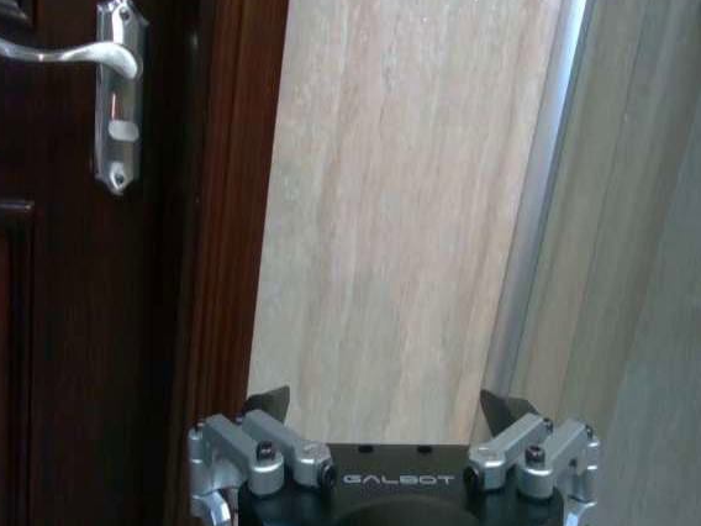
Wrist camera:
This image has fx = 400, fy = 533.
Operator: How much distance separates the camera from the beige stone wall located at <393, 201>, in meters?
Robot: 0.544 m
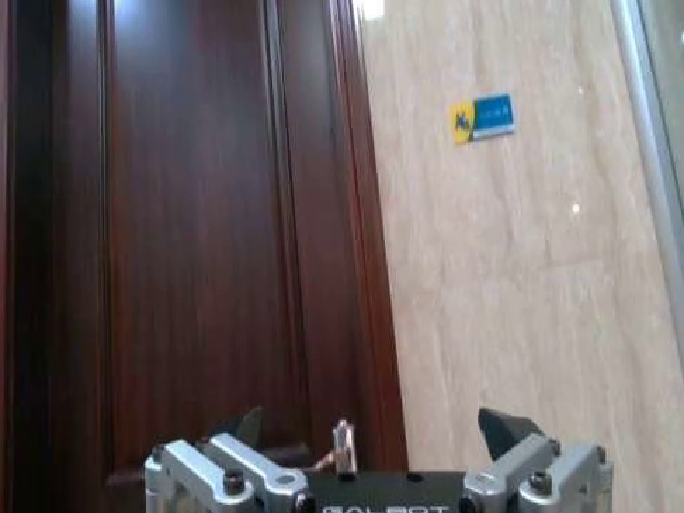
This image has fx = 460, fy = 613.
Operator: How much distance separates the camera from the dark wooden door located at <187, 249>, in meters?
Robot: 1.020 m
